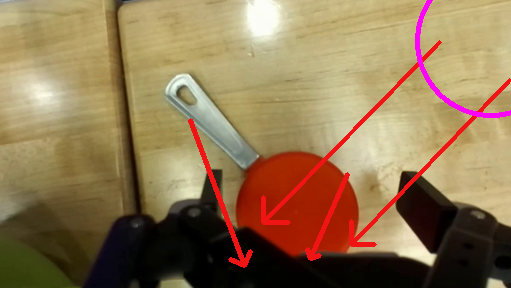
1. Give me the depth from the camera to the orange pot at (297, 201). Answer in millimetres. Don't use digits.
one hundred fifty-four millimetres
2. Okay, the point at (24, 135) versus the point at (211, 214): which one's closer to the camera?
the point at (211, 214)
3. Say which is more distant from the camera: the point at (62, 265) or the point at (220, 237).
the point at (62, 265)
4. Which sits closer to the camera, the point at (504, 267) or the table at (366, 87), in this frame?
the point at (504, 267)
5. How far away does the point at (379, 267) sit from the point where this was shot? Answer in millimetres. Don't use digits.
ninety-one millimetres
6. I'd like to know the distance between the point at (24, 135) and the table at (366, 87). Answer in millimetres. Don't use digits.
two hundred seventeen millimetres
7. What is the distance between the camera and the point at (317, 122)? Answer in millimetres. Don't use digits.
one hundred ninety-five millimetres
